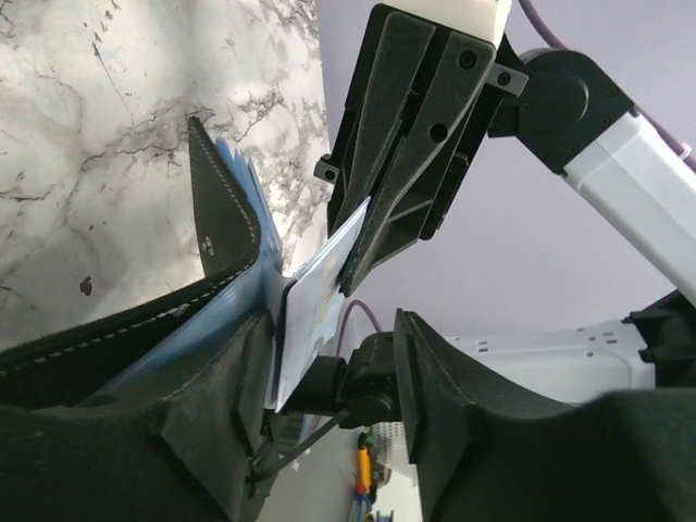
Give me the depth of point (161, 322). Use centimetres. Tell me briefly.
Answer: From the lens, point (161, 322) is about 10.6cm away.
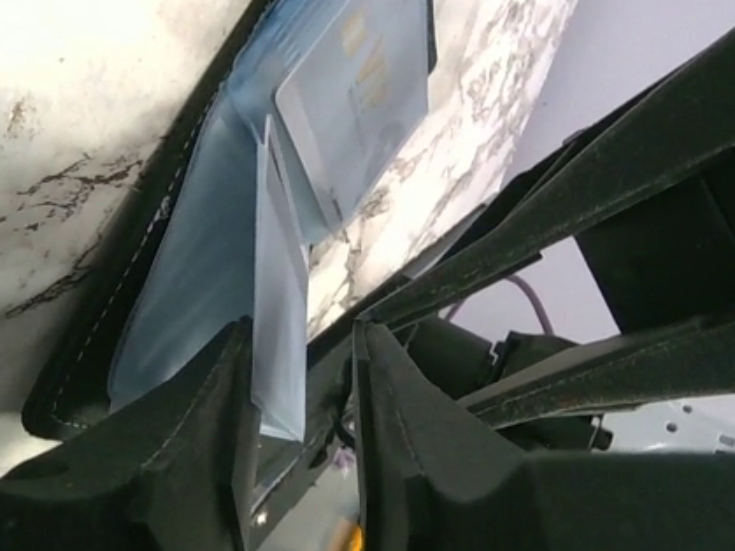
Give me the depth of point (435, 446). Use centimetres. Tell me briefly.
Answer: From the lens, point (435, 446) is about 8.3cm away.
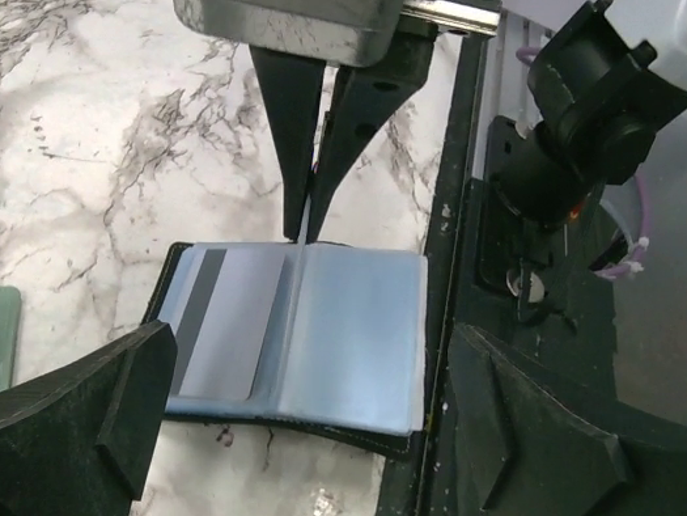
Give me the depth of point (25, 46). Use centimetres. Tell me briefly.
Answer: From the lens, point (25, 46) is about 36.0cm away.
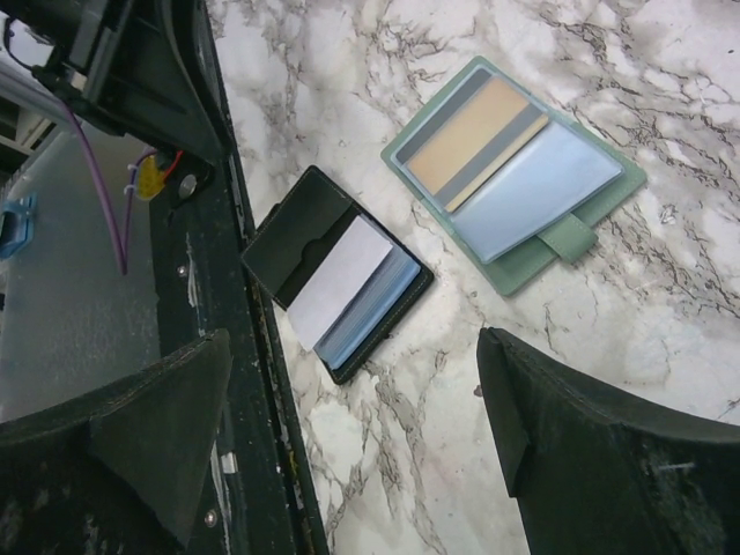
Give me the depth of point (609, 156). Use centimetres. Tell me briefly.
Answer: From the lens, point (609, 156) is about 25.6cm away.
